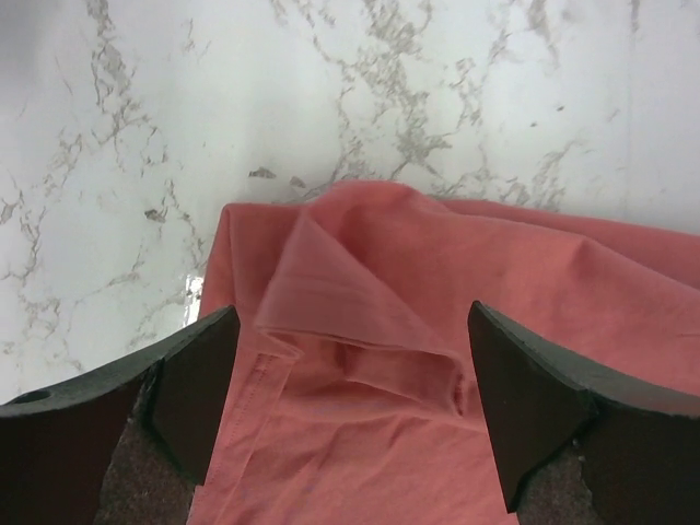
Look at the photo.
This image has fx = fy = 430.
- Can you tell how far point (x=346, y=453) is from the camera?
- approx. 9.7 inches
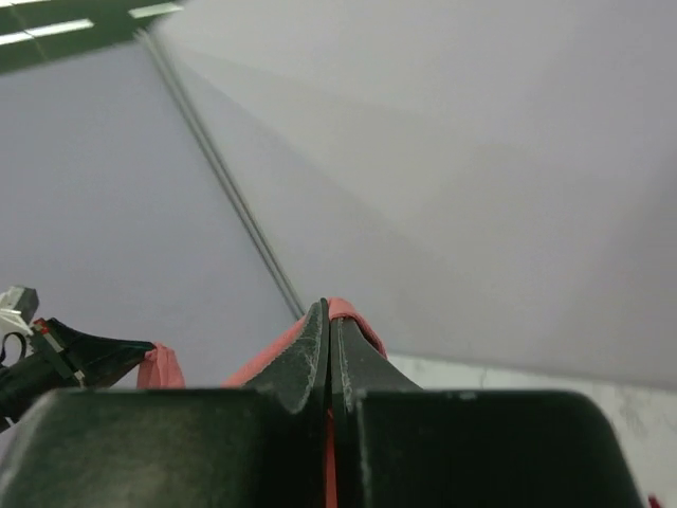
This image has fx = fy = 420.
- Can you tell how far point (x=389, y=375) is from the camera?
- approx. 3.3 inches
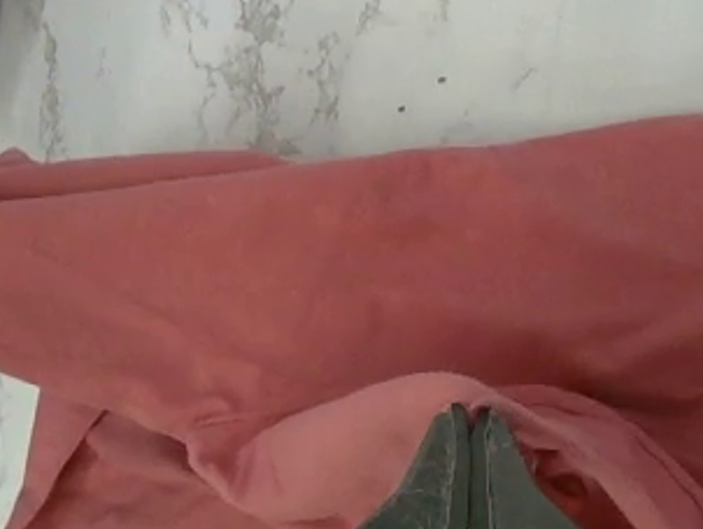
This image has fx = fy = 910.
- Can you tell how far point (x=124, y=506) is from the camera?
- approx. 18.7 inches
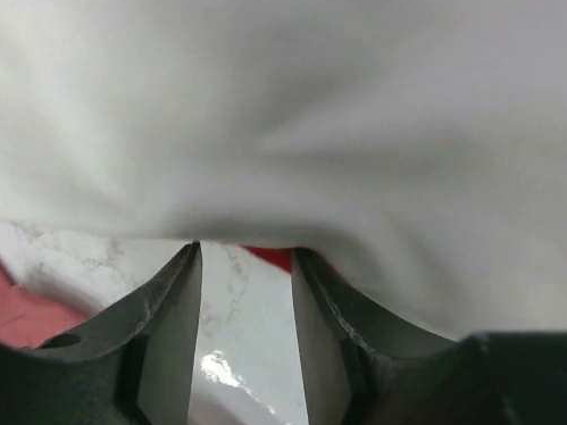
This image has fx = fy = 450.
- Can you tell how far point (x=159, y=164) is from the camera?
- approx. 4.9 inches
